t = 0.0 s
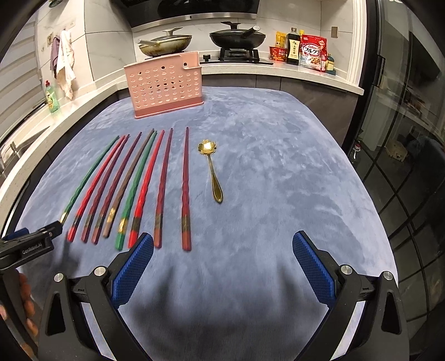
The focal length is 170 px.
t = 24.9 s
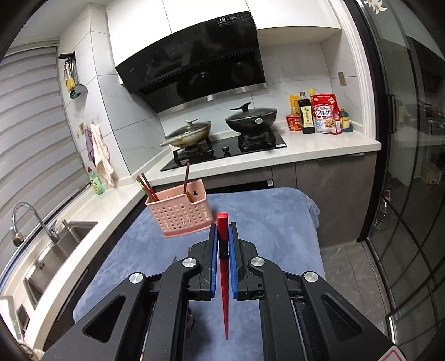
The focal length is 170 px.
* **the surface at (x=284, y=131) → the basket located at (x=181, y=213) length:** 0.959 meters.
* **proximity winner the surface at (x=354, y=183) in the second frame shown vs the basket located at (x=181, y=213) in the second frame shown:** The basket located at (x=181, y=213) in the second frame shown.
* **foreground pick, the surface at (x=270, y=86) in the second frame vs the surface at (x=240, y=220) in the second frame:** The surface at (x=240, y=220) in the second frame.
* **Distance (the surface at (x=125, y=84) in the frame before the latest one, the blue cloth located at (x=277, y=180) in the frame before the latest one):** 0.829 meters.
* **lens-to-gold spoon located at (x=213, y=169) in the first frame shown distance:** 0.238 meters.
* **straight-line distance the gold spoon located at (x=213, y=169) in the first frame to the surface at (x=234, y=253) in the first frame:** 0.122 meters.
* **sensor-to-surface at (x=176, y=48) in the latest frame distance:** 0.720 meters.
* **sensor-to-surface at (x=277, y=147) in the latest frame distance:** 0.843 meters.
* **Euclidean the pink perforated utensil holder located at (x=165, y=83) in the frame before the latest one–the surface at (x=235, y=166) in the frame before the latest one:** 0.282 meters.
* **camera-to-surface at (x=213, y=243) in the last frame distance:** 0.094 meters.
